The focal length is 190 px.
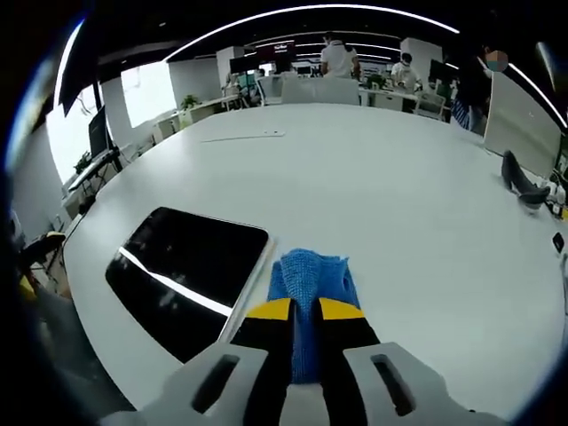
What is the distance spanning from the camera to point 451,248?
5.86 inches

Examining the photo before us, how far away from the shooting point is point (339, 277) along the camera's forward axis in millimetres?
112

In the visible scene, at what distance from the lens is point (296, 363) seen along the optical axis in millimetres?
79

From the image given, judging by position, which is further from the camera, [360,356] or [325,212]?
[325,212]

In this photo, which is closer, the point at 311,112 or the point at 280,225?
the point at 280,225

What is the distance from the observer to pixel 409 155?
12.82 inches

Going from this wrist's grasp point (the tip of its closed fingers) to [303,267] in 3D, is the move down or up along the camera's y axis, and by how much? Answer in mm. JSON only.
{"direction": "up", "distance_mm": 25}

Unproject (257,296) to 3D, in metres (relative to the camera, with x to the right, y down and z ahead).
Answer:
(-0.031, 0.067, 0.142)

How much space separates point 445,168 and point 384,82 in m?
3.195

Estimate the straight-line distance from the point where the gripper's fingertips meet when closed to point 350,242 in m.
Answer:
0.071

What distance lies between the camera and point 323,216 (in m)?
0.208

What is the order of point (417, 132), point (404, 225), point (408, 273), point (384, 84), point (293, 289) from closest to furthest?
point (293, 289) < point (408, 273) < point (404, 225) < point (417, 132) < point (384, 84)

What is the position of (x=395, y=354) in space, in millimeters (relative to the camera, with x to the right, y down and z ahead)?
(38, 52, 48)

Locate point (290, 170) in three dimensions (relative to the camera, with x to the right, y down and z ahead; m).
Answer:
(-0.007, -0.073, 0.298)

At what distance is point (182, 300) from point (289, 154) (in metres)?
0.307

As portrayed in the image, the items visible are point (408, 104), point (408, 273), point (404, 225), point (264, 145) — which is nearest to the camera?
point (408, 273)

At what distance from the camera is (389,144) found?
376 mm

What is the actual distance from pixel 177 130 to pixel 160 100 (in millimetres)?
1299

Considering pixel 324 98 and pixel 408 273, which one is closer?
pixel 408 273

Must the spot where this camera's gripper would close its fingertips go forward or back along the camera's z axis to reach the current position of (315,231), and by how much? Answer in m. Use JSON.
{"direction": "forward", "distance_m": 0.066}

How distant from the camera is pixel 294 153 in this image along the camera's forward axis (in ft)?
1.154

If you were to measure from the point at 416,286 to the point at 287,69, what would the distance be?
8.514ft

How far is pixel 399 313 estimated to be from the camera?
0.115m

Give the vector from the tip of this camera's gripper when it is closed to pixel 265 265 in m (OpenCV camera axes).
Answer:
(-0.038, -0.009, 0.038)

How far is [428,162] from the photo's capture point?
0.983ft

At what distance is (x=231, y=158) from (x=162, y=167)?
253 millimetres

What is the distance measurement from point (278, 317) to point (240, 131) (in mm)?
598
